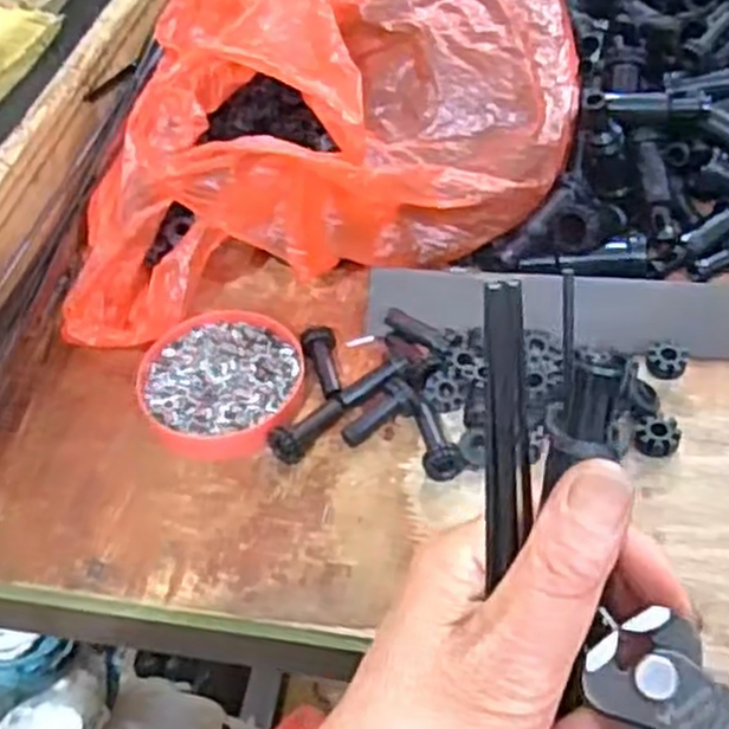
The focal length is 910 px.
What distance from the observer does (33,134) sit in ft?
1.56

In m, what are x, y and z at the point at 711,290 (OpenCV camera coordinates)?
(0.173, -0.037, 0.454)

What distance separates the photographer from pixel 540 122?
48.4 cm

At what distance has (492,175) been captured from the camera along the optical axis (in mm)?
474

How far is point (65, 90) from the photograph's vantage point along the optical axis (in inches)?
19.81

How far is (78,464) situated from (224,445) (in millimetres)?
69

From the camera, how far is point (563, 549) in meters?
0.22

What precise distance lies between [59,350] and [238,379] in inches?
4.21

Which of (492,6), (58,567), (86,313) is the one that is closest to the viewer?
(58,567)

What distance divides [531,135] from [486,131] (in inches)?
0.96

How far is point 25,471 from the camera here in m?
0.43

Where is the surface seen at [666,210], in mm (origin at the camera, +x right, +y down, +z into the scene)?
(163, -83, 489)

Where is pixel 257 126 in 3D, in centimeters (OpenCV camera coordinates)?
(-6.2, -13.8, 52.0)

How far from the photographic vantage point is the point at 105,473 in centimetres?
42.7

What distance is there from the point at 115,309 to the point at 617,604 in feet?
1.03

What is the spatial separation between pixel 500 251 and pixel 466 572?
0.872 feet

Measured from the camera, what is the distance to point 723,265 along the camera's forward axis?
18.82 inches

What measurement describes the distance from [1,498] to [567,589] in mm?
300

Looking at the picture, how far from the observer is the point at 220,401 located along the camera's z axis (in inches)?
17.67

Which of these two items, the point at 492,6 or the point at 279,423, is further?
the point at 492,6

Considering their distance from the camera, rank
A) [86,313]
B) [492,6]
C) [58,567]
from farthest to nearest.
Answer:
[492,6] > [86,313] > [58,567]

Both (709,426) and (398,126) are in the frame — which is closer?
(709,426)
